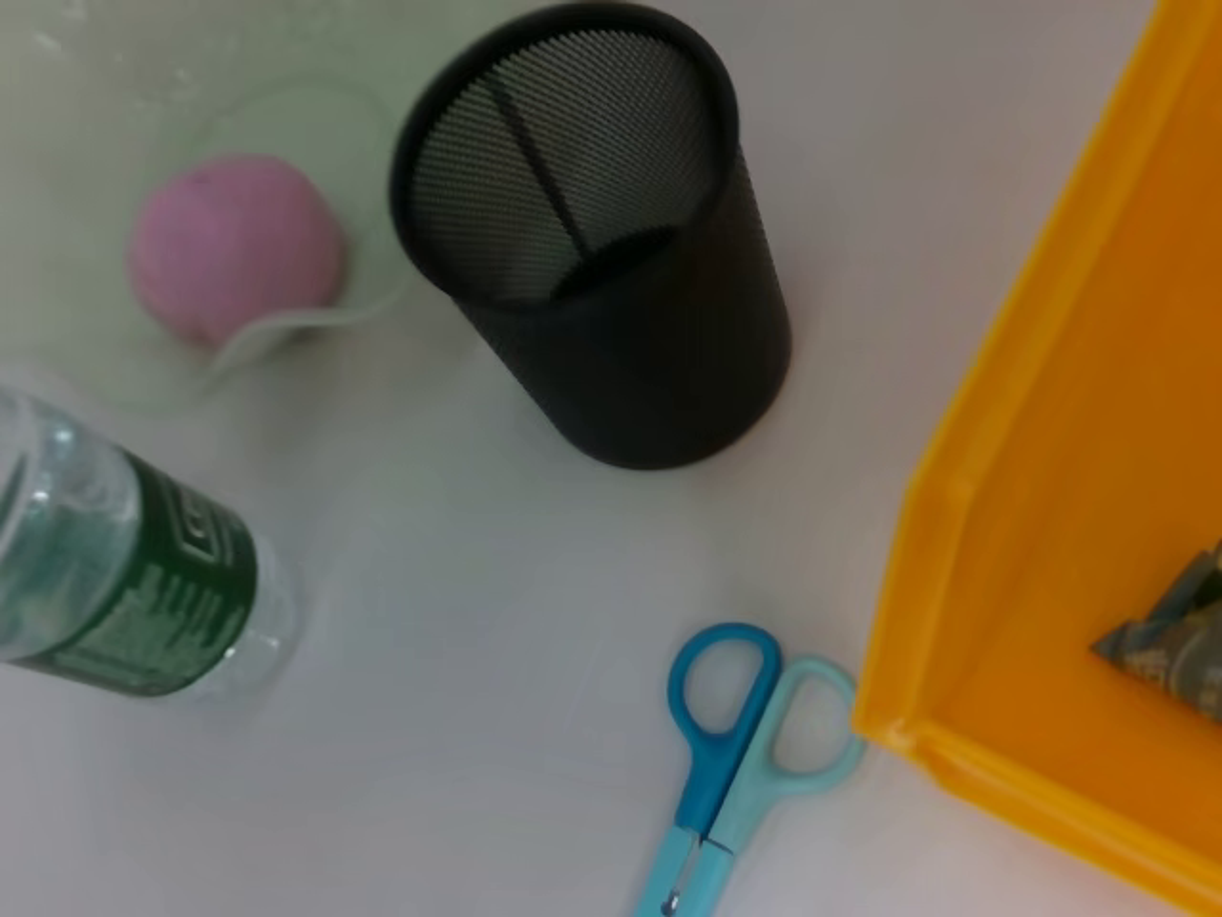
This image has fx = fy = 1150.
Input: Range to the orange trash can at column 1070, row 480, in mm? Number only.
Output: 299
Input: narrower than 30 mm, the pink peach at column 235, row 247? (yes/no)
Output: No.
Input: What's the range from the camera to the pink peach at column 235, row 247, in mm? Number only.
Output: 352
